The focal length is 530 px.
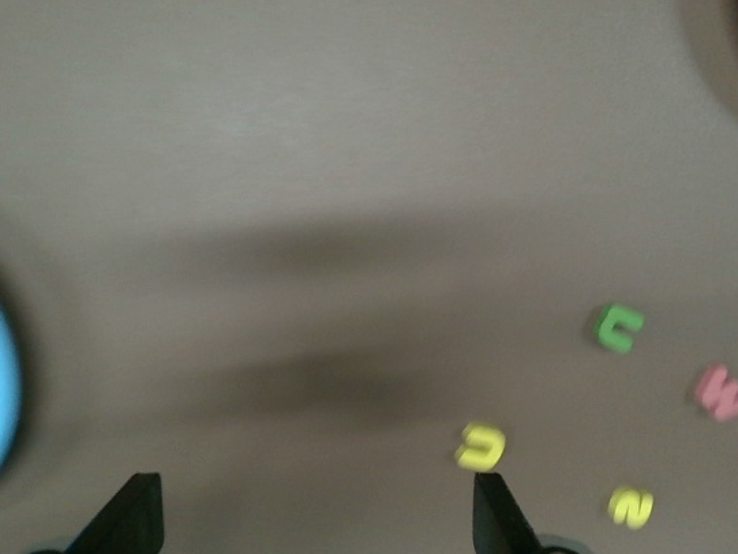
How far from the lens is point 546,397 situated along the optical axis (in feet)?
1.058

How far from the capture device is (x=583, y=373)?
32.3 centimetres

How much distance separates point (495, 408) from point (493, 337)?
45 mm

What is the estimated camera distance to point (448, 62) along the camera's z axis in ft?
0.910

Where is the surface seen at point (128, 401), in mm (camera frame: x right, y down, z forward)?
(-134, 70, 288)

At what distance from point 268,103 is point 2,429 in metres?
0.215

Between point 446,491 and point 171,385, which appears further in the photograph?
point 446,491

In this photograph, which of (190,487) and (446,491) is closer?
(190,487)

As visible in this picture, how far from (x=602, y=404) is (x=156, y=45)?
32.3 centimetres

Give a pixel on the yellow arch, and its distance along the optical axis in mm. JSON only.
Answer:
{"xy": [482, 445], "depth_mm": 321}

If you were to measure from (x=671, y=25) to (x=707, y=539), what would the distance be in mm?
328

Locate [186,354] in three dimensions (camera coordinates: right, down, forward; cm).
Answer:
(-10.1, 4.3, 28.8)

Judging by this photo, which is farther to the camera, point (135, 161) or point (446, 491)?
point (446, 491)

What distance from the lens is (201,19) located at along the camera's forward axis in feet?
0.845

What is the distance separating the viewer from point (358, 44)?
270mm

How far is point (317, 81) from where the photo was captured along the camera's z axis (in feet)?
0.887

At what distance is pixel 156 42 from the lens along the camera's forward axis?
25.7cm

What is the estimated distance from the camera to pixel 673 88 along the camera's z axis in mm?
296
